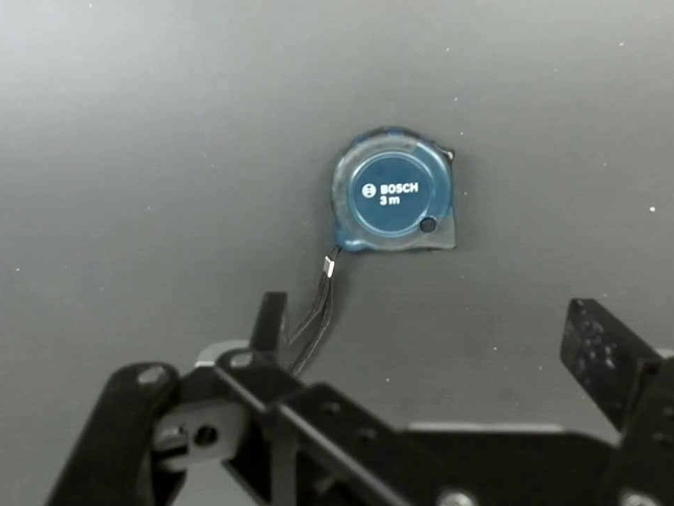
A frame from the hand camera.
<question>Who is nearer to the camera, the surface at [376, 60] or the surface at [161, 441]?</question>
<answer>the surface at [161, 441]</answer>
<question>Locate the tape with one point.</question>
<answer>[392, 193]</answer>
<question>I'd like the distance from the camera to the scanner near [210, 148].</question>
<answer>can't see any scanner</answer>
